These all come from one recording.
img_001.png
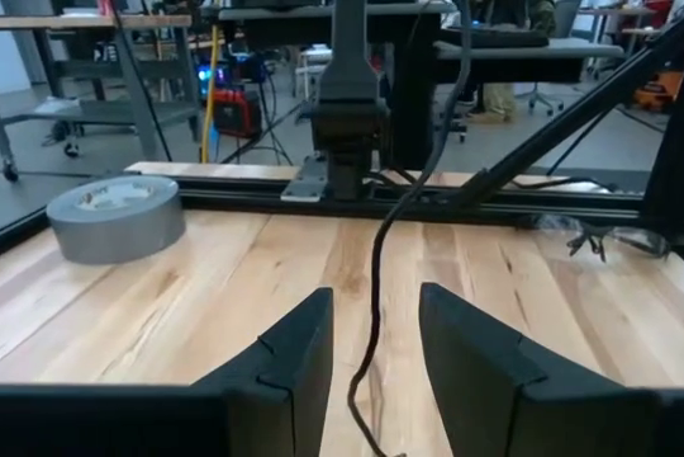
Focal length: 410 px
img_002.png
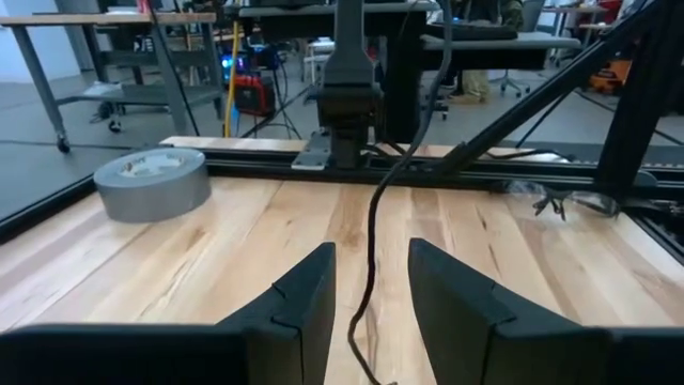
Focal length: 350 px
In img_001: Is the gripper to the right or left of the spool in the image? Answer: right
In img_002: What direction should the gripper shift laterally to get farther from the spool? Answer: right
